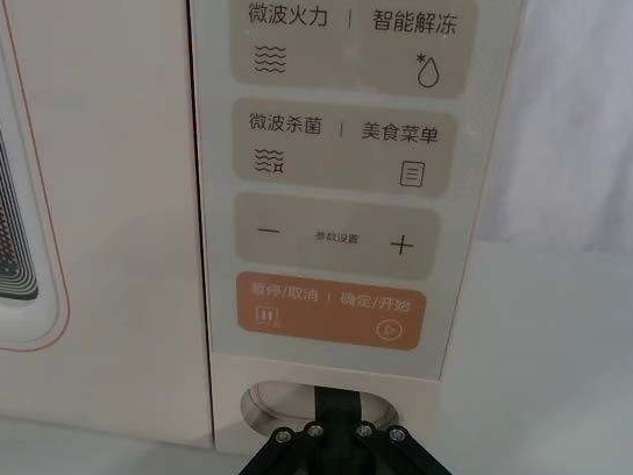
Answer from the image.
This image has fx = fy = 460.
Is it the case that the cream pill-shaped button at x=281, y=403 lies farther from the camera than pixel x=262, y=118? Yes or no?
Yes
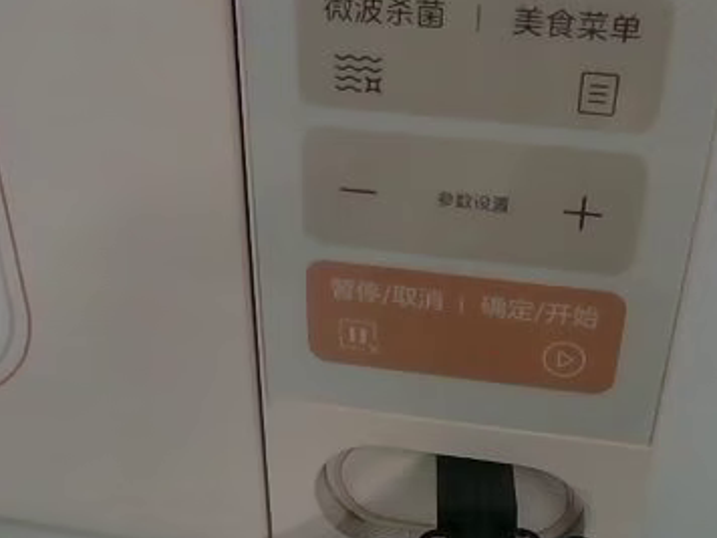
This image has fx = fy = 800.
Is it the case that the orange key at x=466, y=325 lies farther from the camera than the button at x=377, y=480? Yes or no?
No
